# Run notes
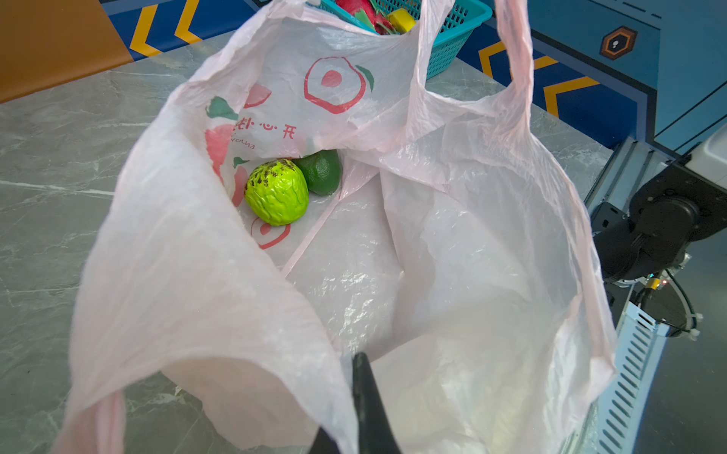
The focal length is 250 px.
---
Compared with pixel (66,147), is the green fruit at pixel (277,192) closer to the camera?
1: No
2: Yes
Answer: 2
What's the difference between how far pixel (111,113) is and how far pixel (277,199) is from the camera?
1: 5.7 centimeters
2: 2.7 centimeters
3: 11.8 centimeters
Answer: 3
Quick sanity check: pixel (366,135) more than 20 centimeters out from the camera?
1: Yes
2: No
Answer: 1
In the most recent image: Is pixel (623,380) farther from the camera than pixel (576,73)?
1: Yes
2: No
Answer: 2
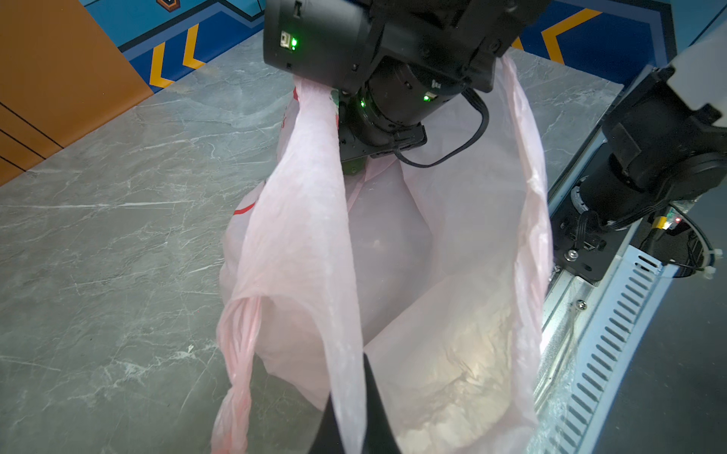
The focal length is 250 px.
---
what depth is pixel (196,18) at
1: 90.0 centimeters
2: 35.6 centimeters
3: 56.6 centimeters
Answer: 3
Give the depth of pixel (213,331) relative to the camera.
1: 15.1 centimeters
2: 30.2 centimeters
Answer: 2
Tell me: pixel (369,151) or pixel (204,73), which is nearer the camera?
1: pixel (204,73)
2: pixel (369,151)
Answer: 2
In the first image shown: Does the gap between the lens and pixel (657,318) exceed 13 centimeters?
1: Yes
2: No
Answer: 1
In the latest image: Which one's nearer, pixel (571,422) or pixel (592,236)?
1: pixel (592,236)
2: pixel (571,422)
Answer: 2
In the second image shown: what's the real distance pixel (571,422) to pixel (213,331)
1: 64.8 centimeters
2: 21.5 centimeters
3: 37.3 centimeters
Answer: 3
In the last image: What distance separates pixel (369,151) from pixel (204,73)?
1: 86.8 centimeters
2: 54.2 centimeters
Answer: 2
